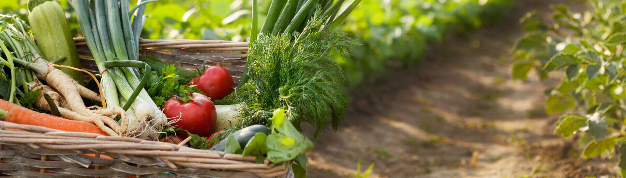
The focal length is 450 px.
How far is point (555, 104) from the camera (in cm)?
88.3
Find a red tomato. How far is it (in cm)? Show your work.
Pixel: (191, 114)
Opposite edges: (163, 105), (216, 121)
Apparent span = √((216 − 163)² + (121 − 105)²) = 55 px
Actual span ≈ 7.5 cm
Distance from the camera = focal length × actual span / apparent span = 450 × 7.5 / 55 = 61.4 cm
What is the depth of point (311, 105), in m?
0.513
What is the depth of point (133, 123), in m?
0.575
